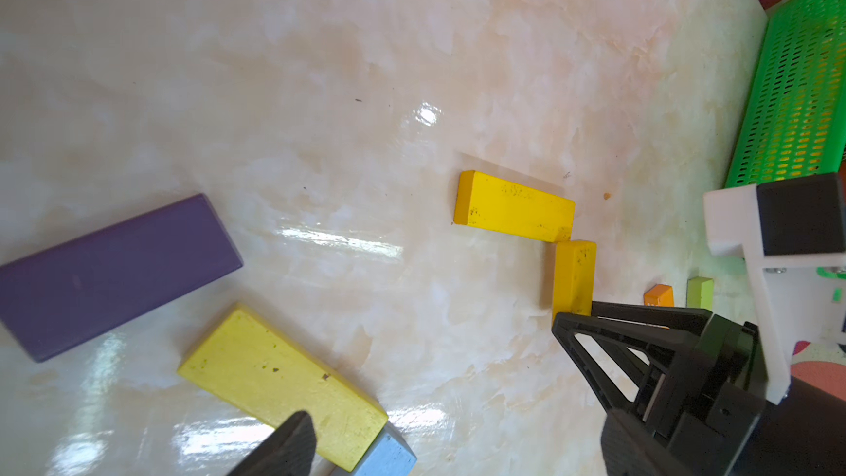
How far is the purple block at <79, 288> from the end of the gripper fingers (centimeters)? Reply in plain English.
From the end effector fingertips to the purple block at <79, 288> it is 12.9 cm.
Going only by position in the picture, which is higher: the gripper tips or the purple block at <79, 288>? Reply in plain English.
In the picture, the purple block at <79, 288> appears higher than the gripper tips.
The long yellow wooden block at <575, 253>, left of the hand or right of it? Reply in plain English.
With respect to the fingers, the long yellow wooden block at <575, 253> is located on the right.
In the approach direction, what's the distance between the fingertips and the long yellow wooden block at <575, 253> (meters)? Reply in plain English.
The axial distance from the jaws to the long yellow wooden block at <575, 253> is 0.130 m.
